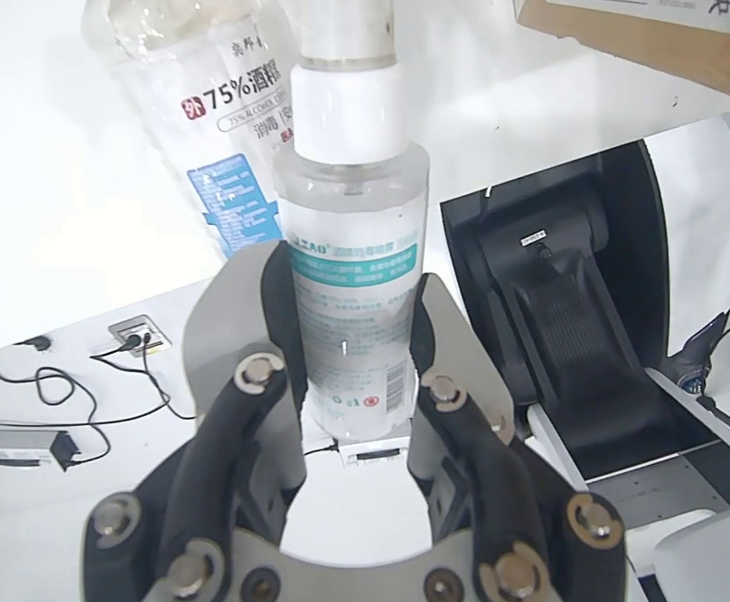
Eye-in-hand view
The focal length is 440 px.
> What's the distance between point x=15, y=297 and point x=221, y=306?
[a] 556 mm [b] 130 mm [c] 1150 mm [d] 268 mm
[d]
> Looking at this photo, what's the depth of point x=15, y=297?
[a] 40 mm [b] 146 mm [c] 76 mm [d] 280 mm
[d]
> between point x=631, y=175 and point x=26, y=567 which is further from camera
[a] point x=631, y=175 [b] point x=26, y=567
[b]
> What is the distance between the camera and point x=190, y=416?
[a] 4045 mm [b] 2760 mm [c] 1285 mm [d] 1884 mm
[c]
> Find the depth of point x=344, y=343.
[a] 189 mm [b] 123 mm [c] 80 mm
[b]
> From where this photo was taken, how far away is point x=275, y=13?
[a] 32 mm [b] 106 mm [c] 193 mm [d] 58 mm
[c]
> Point x=221, y=306 is how far from the camera?
[a] 103 mm [b] 161 mm [c] 66 mm
[a]
